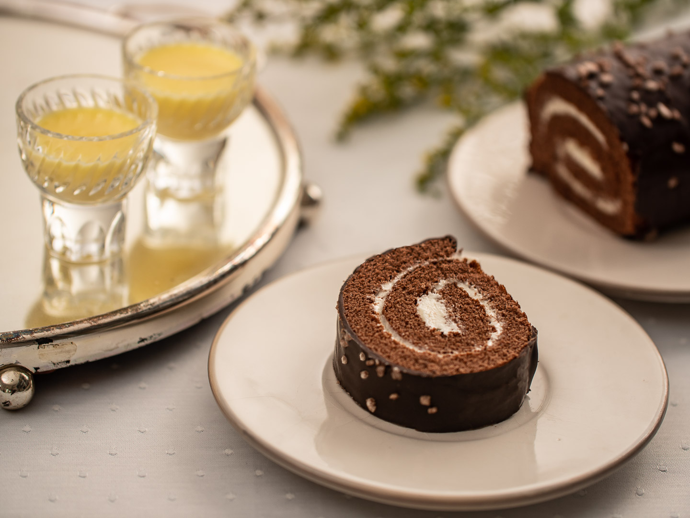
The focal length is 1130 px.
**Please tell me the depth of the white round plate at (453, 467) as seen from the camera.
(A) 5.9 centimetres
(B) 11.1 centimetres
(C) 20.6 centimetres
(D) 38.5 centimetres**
D

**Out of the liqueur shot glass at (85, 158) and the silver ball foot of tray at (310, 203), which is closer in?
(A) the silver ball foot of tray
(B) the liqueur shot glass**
B

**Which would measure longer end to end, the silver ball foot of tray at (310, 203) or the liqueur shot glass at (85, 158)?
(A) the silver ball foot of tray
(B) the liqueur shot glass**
B

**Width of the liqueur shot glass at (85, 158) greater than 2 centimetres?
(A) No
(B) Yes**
B

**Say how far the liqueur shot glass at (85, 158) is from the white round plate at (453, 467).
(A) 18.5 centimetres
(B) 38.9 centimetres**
A

